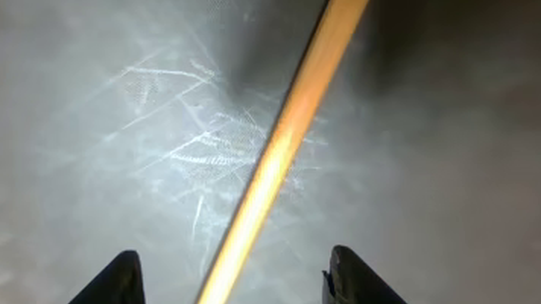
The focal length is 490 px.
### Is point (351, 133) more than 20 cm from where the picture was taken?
No.

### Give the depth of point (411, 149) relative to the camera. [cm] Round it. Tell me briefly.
12 cm from the camera.

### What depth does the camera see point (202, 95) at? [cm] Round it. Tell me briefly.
About 12 cm from the camera.

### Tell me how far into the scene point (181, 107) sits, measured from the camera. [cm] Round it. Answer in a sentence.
It's about 12 cm away.

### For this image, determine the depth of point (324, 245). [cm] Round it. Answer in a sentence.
I'd say 14 cm.

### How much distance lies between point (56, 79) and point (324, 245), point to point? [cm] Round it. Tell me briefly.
roughly 8 cm

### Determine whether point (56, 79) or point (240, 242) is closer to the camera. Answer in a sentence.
Point (56, 79) is nearer.

